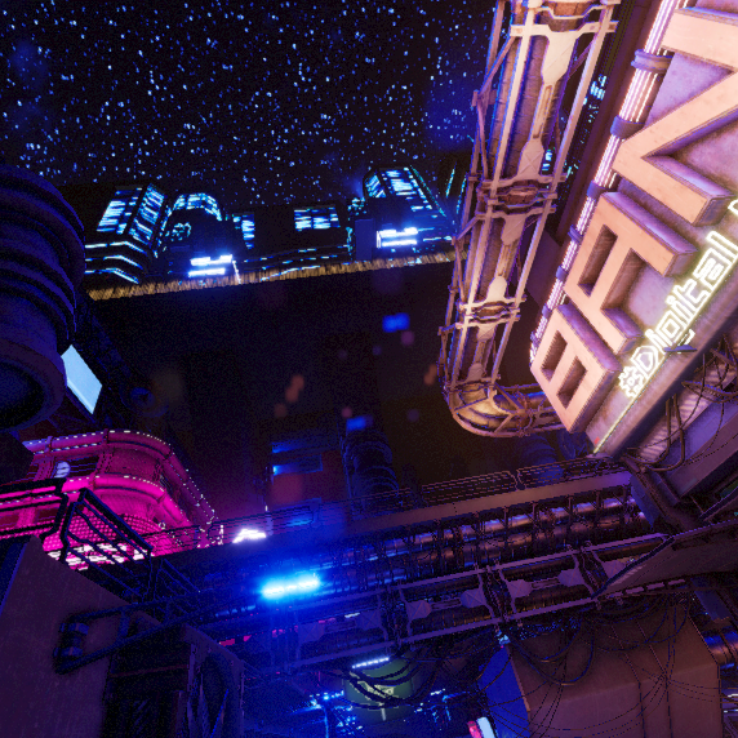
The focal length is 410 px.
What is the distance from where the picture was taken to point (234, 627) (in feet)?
61.7

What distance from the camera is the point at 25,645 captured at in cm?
458

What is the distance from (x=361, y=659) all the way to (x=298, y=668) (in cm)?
297

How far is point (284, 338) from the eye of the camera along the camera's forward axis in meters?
74.5

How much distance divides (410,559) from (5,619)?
18.3 m

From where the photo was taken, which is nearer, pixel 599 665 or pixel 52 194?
pixel 52 194

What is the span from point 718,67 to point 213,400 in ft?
241

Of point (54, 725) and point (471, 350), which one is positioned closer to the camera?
point (54, 725)

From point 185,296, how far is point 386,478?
49378 mm

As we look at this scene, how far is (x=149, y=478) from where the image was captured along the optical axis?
3832 cm

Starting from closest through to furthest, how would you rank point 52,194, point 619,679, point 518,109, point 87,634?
point 87,634 < point 52,194 < point 518,109 < point 619,679

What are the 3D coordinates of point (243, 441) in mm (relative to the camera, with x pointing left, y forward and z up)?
(21988, 72111, -12905)

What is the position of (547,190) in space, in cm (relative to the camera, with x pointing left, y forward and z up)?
(-614, 1431, 611)

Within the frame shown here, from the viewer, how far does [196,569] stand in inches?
761

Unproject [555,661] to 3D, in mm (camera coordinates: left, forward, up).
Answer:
(-8457, 18244, -13281)

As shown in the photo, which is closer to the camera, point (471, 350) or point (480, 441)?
point (471, 350)

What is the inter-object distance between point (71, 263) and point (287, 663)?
17344 millimetres

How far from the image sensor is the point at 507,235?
15309 mm

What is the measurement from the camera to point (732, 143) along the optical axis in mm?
8925

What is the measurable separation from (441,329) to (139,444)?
105 ft

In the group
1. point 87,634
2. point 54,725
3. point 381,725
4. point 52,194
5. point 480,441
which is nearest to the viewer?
point 54,725

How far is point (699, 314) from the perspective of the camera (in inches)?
376

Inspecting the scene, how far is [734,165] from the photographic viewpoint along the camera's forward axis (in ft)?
29.3
